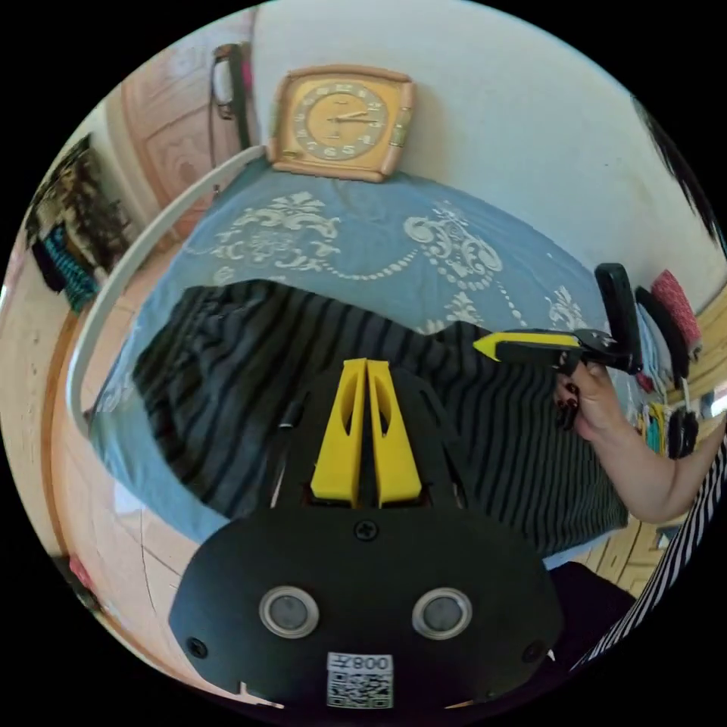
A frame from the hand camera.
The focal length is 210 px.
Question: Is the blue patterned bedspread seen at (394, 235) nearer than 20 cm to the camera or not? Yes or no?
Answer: no

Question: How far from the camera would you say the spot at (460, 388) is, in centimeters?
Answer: around 27.8 cm

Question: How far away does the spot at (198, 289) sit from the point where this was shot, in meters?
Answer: around 0.238 m

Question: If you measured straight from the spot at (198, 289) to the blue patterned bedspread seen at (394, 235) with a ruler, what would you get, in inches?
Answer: around 15.8 in

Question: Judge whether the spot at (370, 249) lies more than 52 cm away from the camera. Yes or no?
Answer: no

